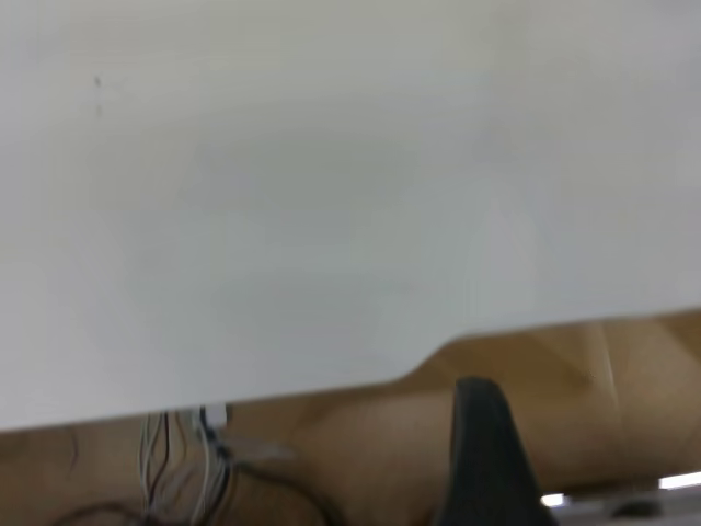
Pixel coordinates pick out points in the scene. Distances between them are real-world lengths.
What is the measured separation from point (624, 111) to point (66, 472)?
124.8 centimetres

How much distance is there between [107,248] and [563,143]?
33.3cm

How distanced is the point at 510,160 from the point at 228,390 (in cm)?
25.6

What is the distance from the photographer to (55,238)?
0.48 m

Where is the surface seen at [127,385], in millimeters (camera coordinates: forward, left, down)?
(456, 155, 77)

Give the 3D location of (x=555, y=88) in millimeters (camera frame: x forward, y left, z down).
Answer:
(495, -145, -134)

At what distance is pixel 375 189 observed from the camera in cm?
48.2

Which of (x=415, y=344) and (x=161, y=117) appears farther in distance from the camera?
(x=161, y=117)

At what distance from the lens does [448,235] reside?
0.47m

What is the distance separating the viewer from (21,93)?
1.639ft

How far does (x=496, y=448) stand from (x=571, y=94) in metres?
0.45

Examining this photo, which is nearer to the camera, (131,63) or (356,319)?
(356,319)

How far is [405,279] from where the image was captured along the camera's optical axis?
46.8 centimetres

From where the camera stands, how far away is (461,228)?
0.47m

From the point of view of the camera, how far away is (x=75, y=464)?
4.374ft

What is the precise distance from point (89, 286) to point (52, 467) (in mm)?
1030

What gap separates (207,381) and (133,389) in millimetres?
50

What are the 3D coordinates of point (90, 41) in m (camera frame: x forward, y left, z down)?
(0.507, 0.200, -0.172)

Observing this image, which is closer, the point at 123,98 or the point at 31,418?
the point at 31,418

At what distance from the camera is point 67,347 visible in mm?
461

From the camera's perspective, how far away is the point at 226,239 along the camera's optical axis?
0.48 metres
